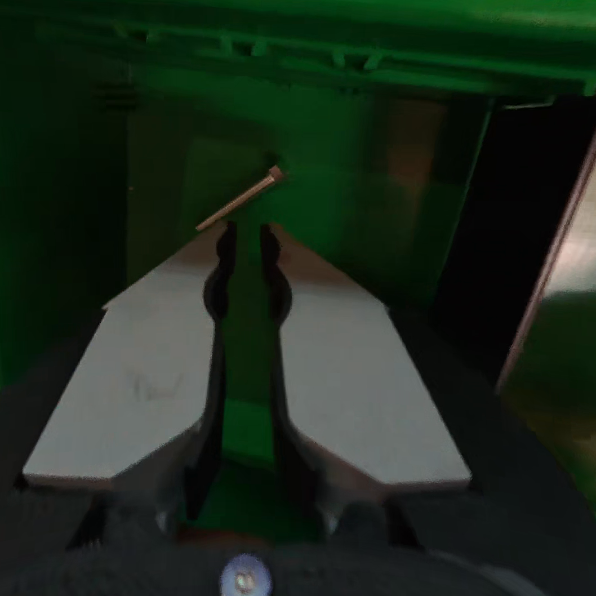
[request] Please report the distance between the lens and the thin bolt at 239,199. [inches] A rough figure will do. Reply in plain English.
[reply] Looks like 7 inches.
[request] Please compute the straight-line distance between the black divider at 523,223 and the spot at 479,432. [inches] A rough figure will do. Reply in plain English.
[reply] approx 2 inches
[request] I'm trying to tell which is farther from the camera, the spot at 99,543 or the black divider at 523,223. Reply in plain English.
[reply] Looks like the black divider at 523,223.
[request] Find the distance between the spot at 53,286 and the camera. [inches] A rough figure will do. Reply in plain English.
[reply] I'd say 6 inches.
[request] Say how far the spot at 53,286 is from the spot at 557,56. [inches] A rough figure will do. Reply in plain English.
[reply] Roughly 6 inches in a straight line.
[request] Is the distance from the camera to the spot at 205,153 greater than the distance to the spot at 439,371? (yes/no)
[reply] Yes
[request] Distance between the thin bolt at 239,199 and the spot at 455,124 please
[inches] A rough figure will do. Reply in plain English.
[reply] It comes to 3 inches.
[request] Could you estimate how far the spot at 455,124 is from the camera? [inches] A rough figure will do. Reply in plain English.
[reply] It's about 6 inches away.
